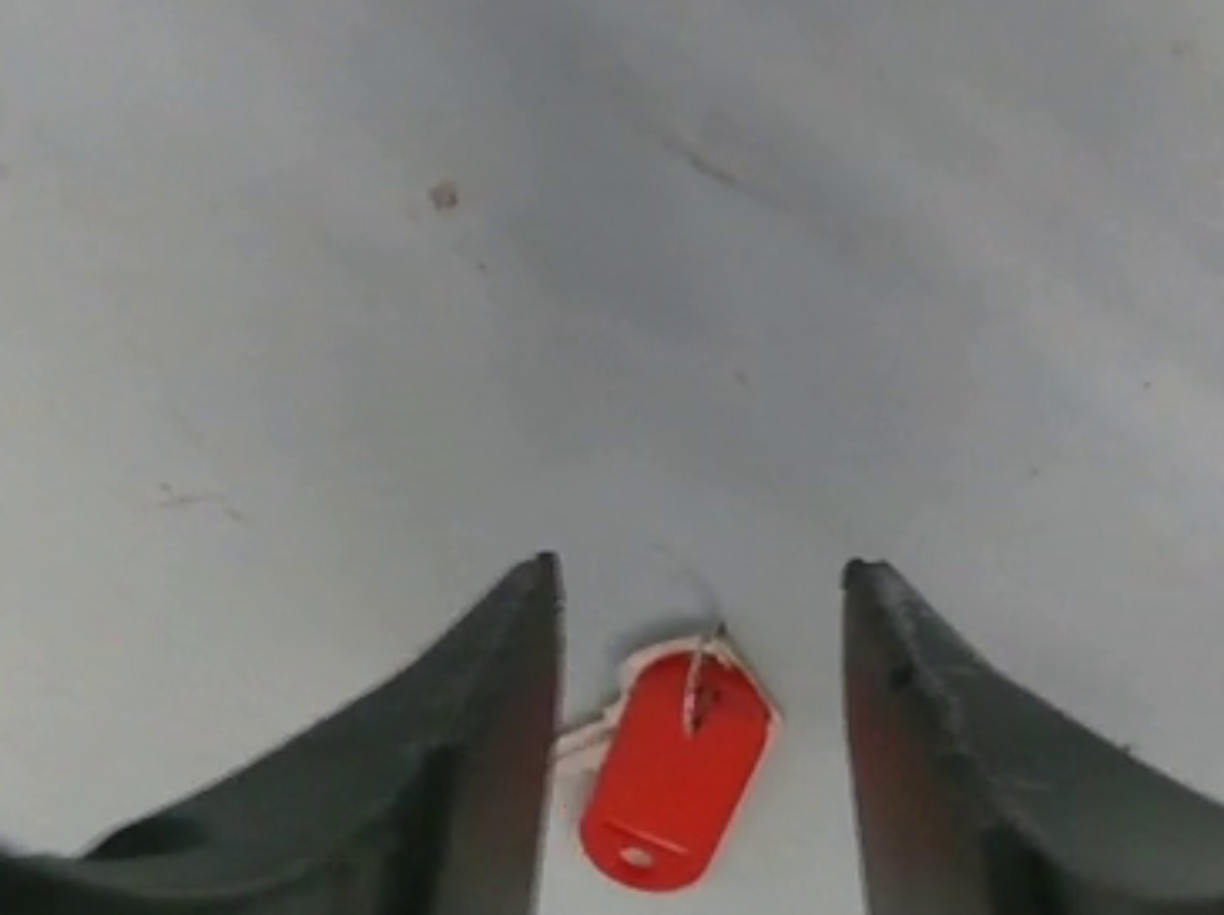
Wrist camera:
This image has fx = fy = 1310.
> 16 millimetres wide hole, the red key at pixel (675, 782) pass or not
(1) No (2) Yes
1
